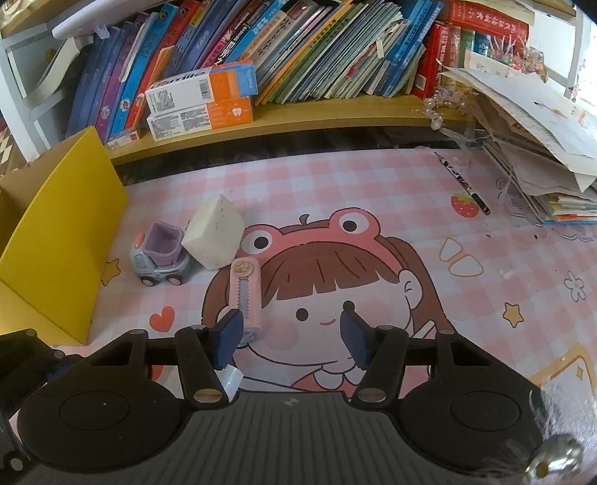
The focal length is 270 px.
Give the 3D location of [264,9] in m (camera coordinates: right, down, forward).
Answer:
(-0.031, -0.308, 0.261)

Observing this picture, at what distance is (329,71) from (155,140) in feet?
0.872

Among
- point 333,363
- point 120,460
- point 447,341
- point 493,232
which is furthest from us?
point 493,232

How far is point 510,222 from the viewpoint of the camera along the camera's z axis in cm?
25.0

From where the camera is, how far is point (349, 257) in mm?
240

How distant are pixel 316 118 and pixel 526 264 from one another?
0.311 m

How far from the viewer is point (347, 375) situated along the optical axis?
6.96 inches

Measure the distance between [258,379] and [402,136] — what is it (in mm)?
433

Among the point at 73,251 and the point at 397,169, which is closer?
the point at 73,251

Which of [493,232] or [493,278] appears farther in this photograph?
[493,232]

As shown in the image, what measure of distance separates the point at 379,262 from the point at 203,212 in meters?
0.158

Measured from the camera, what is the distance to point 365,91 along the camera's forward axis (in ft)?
1.252

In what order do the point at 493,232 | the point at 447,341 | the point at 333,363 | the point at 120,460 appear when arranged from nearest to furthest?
the point at 120,460, the point at 447,341, the point at 333,363, the point at 493,232

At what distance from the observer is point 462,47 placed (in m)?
0.336

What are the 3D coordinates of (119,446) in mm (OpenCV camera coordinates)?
(-33, 38, 36)

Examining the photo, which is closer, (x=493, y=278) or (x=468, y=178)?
(x=493, y=278)

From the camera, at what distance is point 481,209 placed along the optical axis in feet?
0.874

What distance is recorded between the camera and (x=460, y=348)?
7.1cm

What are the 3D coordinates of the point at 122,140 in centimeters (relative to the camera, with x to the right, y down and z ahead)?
(-25.3, -16.5, 34.7)

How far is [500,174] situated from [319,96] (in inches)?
11.46

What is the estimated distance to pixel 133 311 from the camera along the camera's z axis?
0.221 meters

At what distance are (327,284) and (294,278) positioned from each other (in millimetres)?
29

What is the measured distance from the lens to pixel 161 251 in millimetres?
219
